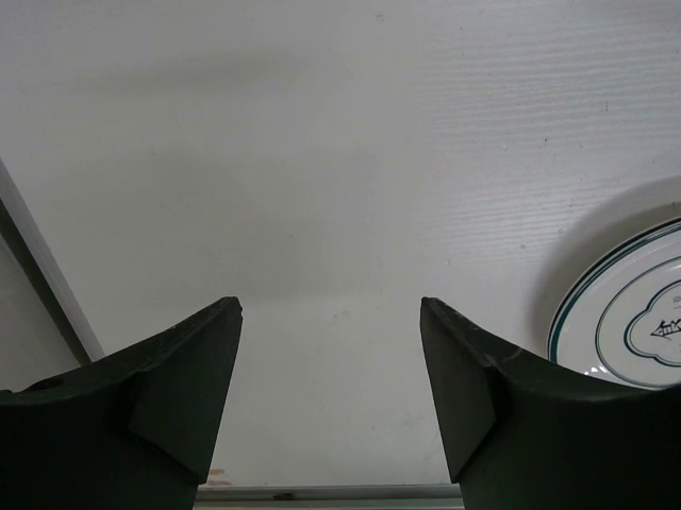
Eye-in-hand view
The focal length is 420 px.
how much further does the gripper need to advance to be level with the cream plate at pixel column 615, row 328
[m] 0.061
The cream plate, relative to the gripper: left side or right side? right
